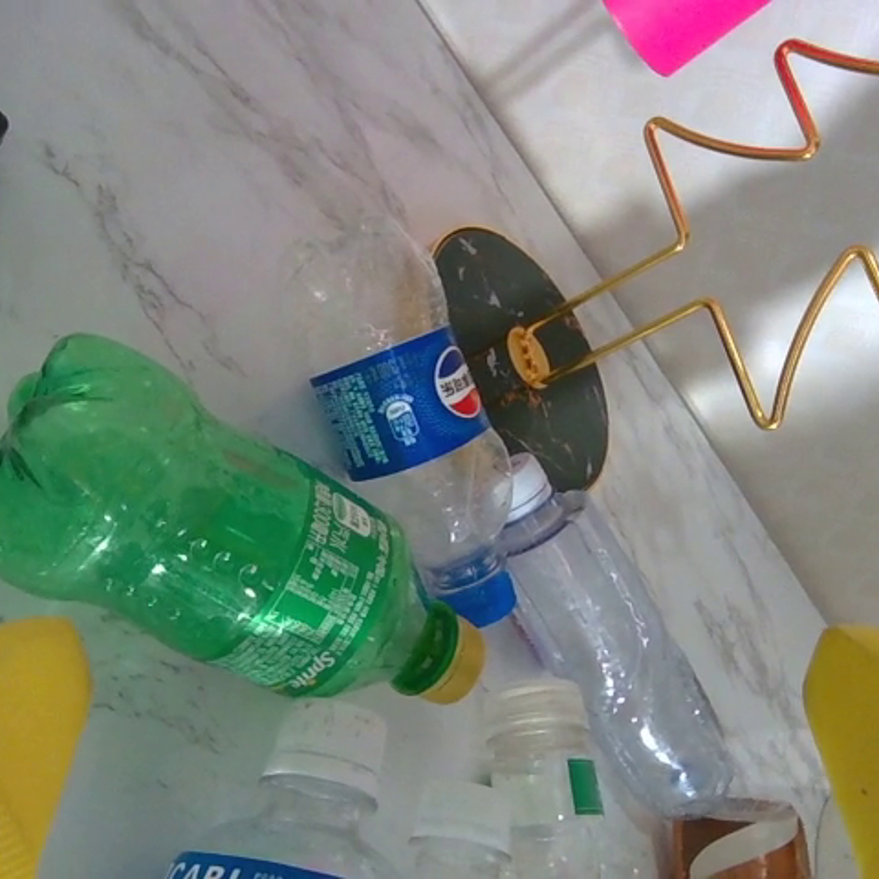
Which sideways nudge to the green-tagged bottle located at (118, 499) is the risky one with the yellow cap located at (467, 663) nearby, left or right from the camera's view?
right
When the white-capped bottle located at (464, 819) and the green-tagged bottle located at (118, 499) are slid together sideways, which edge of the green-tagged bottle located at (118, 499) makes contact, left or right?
right
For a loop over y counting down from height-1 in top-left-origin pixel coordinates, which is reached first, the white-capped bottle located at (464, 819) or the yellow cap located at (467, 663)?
the white-capped bottle
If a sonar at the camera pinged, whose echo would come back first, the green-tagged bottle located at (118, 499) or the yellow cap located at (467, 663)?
the green-tagged bottle
